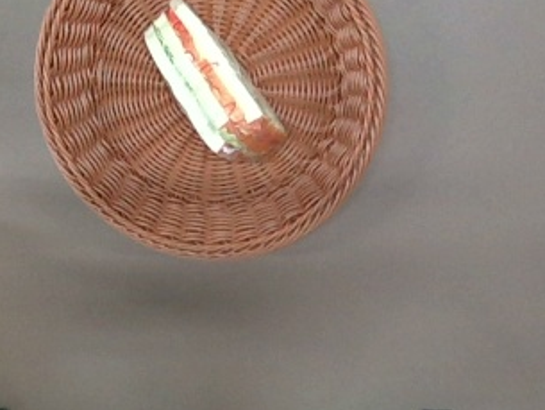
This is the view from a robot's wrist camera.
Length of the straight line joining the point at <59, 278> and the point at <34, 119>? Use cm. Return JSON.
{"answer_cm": 15.7}

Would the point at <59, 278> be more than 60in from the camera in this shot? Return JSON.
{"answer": false}

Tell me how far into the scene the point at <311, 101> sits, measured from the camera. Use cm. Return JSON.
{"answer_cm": 61.5}

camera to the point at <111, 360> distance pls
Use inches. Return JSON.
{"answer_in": 27.6}

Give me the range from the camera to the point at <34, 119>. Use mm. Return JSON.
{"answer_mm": 639}

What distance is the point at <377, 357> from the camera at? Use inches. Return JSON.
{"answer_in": 27.2}

